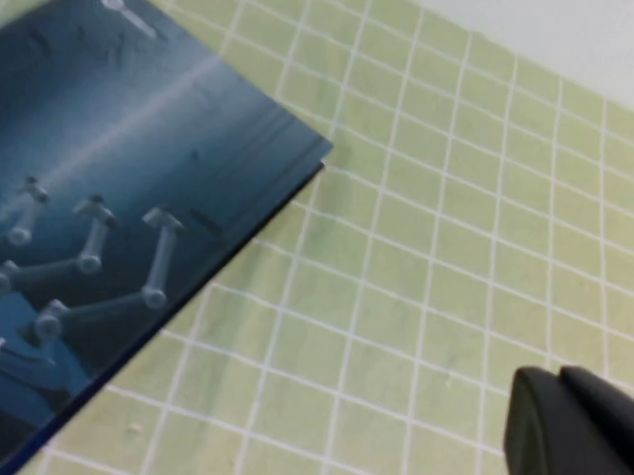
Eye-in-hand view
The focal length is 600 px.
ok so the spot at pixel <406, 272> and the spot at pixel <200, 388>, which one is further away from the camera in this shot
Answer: The spot at pixel <406, 272> is the more distant one.
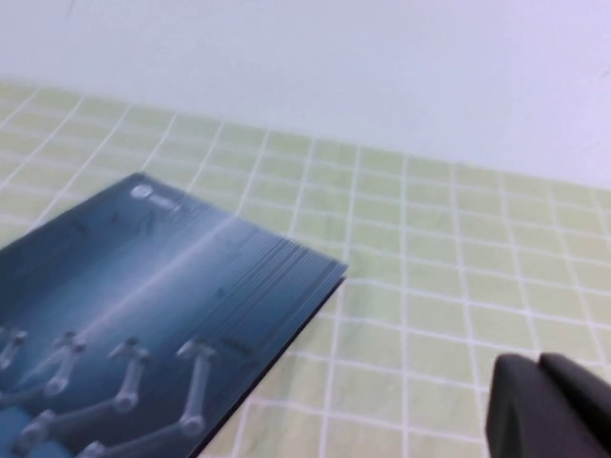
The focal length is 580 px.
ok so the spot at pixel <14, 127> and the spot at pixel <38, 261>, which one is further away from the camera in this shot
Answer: The spot at pixel <14, 127> is the more distant one.
